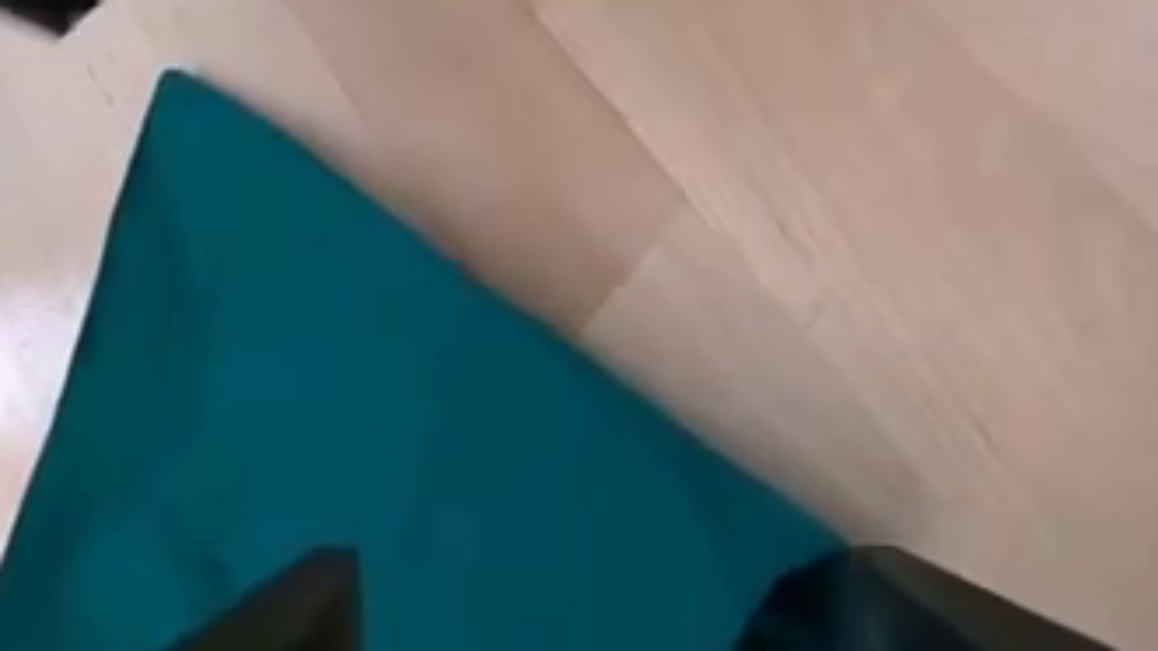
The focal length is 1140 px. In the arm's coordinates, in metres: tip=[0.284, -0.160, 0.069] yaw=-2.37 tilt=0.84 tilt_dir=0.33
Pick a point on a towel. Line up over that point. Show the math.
Towel: pixel (411, 624)
Spot straight below the gripper: (972, 522)
Offset right in the image ≈ -0.116 m
Offset up in the image ≈ -0.031 m
Image right, in the arm's axes = (cos(yaw), sin(yaw)) = (cos(-2.37), sin(-2.37)) = (-0.717, -0.697)
Image up, in the arm's axes = (-sin(yaw), cos(yaw)) = (0.697, -0.717)
Move = offset right × image right + offset up × image up = -0.116 × (-0.717, -0.697) + (-0.031) × (0.697, -0.717) = (0.062, 0.103) m
Target = tip + move = (0.284, -0.160) + (0.062, 0.103) = (0.346, -0.057) m
Distance to move = √(0.062² + 0.103²) = 0.120 m
Lined up before moving (within 0.02 m)? 0.120 ≥ 0.02, so no
